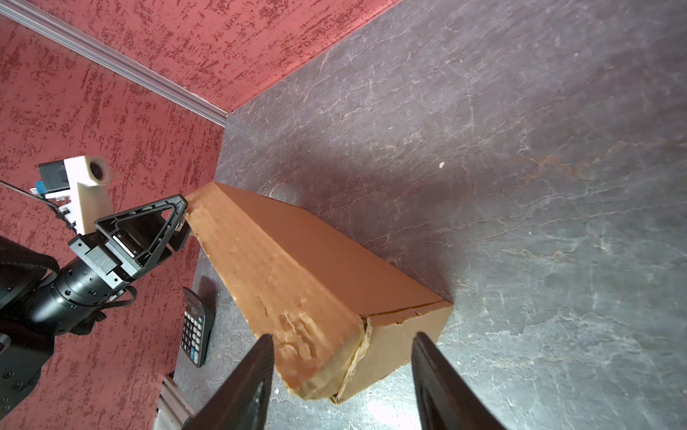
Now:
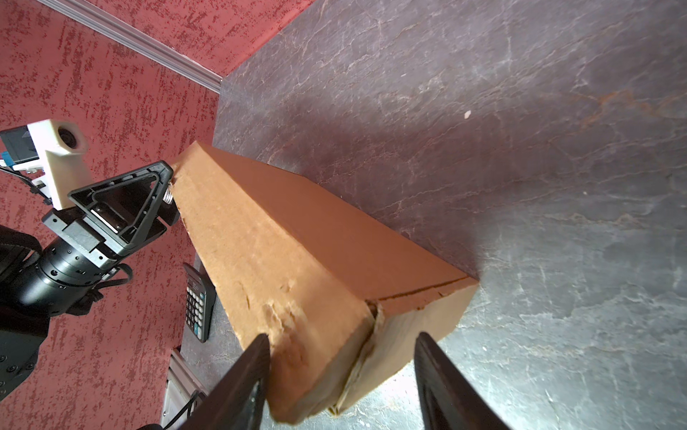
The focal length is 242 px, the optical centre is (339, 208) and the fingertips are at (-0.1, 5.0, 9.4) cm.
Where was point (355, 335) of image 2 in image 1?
[352, 339]
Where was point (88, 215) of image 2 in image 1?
[110, 241]
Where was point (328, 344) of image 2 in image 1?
[332, 343]
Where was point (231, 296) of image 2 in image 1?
[250, 307]
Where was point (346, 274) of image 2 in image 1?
[345, 296]
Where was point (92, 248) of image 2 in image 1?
[109, 271]
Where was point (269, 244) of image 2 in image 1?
[284, 271]
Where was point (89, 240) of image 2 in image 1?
[108, 263]
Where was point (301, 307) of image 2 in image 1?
[311, 317]
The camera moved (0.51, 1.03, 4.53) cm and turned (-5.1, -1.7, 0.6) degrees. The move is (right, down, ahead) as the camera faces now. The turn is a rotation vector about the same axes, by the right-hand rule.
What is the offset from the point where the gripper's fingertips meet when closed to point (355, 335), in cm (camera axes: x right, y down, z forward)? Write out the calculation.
Match in image 1: (352, 339)
Lens distortion: small, but non-square pixels can throw off triangulation
Estimated depth ≈ 8.7 cm
Right of the camera ≈ 0.6 cm
Down from the camera ≈ 4.3 cm
From the fingertips = (right, down, depth) − fingertips = (0.6, 4.3, 8.7) − (-0.1, 5.0, 9.4) = (0.7, -0.7, -0.7) cm
Between the fingers? yes
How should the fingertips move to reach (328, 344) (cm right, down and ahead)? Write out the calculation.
Match in image 1: (332, 343)
Lens distortion: small, but non-square pixels can throw off triangulation
Estimated depth ≈ 8.7 cm
Right of the camera ≈ -0.4 cm
Down from the camera ≈ 4.6 cm
From the fingertips = (right, down, depth) − fingertips = (-0.4, 4.6, 8.7) − (-0.1, 5.0, 9.4) = (-0.3, -0.4, -0.7) cm
Between the fingers? yes
